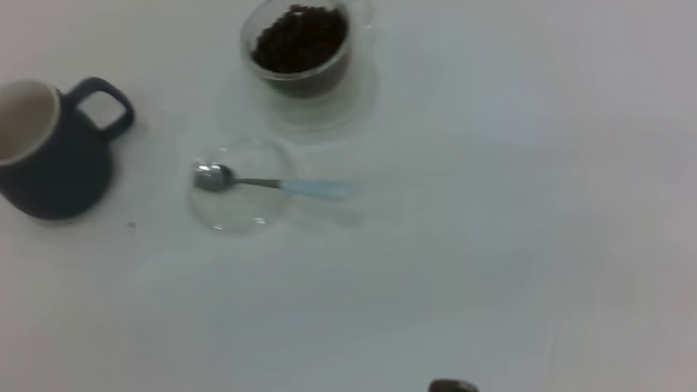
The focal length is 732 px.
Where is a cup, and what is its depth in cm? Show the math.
Position in the image: (40, 153)
Edge pixels: (18, 209), (61, 93)
Apparent size = sqrt((61 - 18)**2 + (209 - 93)**2) = 124 px
Real size ~ 9.8 cm
Depth = focal length * real size / apparent size = 732 * 9.8 / 124 = 57.9 cm
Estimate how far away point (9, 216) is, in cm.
61.7
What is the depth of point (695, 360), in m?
0.444
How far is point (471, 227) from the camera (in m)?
0.518
